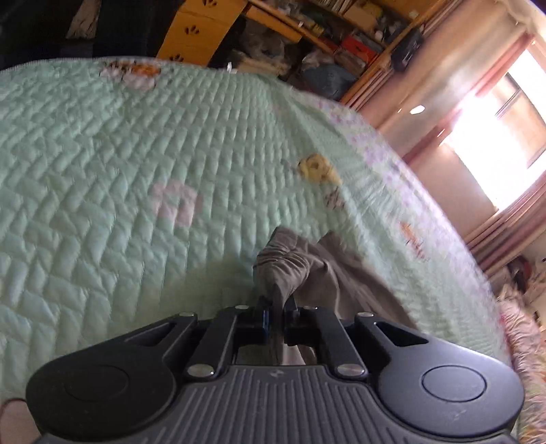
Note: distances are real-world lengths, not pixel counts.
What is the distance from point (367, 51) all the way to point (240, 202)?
196.4 cm

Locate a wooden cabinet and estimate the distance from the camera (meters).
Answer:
[201, 30], 0.846 meters

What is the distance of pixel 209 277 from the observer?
0.599 feet

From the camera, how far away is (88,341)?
0.344 feet

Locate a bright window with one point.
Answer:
(494,136)

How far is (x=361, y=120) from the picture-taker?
1.202m

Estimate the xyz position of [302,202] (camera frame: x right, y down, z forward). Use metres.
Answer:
(0.033, -0.042, 0.320)

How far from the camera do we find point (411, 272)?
0.422 metres

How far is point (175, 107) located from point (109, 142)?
0.125m

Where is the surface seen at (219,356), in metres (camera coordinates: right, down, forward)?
(-0.016, 0.034, 0.065)

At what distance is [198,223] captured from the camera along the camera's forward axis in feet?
0.677

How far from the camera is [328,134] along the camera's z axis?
61.6 cm

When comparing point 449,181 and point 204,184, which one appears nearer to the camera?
point 204,184

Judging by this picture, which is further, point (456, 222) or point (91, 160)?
point (456, 222)

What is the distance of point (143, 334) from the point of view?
0.240ft

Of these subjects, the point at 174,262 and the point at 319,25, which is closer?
the point at 174,262

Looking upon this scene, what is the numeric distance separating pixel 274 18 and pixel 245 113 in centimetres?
119.3

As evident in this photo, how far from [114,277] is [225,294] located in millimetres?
81

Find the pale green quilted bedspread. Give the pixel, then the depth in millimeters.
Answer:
(102, 170), 170 millimeters

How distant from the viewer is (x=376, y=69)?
5.139ft
